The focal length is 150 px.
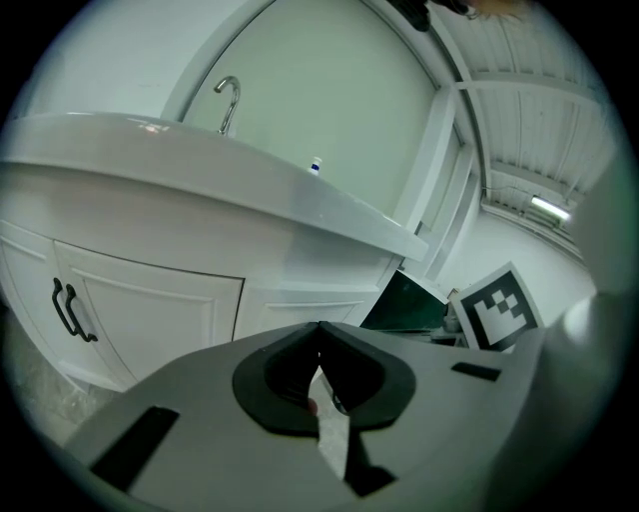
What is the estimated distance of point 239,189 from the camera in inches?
4.08

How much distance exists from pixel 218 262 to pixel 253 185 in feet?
0.328

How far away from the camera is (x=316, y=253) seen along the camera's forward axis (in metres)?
0.210

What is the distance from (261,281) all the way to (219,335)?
0.123 m

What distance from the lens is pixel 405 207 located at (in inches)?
43.65

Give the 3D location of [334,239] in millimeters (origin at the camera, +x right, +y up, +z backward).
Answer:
(27, 19, -214)

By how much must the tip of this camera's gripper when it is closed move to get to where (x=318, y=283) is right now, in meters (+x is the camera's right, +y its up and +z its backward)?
(-0.005, 0.004, -0.128)

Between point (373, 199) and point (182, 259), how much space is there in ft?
3.671

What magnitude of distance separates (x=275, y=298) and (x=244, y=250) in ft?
0.274

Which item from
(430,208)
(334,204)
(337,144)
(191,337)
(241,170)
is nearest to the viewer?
(241,170)

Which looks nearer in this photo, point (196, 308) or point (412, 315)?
point (196, 308)

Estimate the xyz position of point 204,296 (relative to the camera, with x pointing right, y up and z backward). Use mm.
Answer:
(-141, -55, -161)

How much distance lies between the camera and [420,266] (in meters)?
1.720

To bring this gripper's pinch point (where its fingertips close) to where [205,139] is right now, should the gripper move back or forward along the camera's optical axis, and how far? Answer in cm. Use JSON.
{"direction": "back", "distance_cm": 3.4}

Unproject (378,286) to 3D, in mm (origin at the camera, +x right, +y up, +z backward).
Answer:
(149, -80, -337)

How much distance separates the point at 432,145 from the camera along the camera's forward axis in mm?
928

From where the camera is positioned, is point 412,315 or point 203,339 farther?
point 412,315

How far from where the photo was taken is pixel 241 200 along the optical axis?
10.8cm

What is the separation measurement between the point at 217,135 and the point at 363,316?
1.451ft

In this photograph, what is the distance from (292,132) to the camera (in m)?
0.597

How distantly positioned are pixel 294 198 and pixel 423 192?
1355 millimetres

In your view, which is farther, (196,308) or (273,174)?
(196,308)

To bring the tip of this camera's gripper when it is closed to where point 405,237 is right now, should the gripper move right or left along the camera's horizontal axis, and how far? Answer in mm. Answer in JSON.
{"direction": "right", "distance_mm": 149}

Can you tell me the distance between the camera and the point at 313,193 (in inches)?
5.22

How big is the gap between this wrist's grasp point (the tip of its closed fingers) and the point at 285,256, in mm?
105

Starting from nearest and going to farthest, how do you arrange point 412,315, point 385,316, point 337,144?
point 412,315 < point 385,316 < point 337,144

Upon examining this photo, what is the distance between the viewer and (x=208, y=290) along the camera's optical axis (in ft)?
0.528
